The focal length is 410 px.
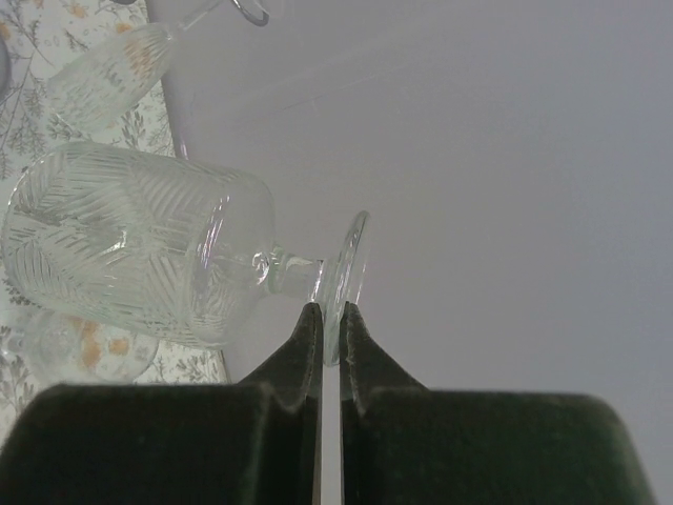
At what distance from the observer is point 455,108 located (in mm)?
425

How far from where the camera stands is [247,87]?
0.55 metres

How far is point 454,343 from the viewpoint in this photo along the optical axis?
1.517 feet

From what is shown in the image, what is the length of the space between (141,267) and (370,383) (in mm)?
87

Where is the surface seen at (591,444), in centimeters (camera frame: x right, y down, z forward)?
(1.9, 1.4, 3.1)

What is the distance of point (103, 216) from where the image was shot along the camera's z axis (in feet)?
0.42

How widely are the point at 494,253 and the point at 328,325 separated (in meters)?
0.35

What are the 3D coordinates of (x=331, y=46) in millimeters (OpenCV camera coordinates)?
(-6, -247, 483)

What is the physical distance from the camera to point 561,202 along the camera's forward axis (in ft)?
1.29

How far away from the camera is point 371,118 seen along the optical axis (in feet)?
1.54

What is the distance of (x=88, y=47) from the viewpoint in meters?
0.52

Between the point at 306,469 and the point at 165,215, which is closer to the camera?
the point at 306,469

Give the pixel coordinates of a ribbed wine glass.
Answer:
(126, 253)

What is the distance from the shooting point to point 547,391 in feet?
0.11

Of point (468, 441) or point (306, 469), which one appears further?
point (306, 469)

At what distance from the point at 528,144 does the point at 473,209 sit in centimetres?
8.1

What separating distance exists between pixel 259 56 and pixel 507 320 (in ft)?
1.45

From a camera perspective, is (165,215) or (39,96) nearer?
(165,215)
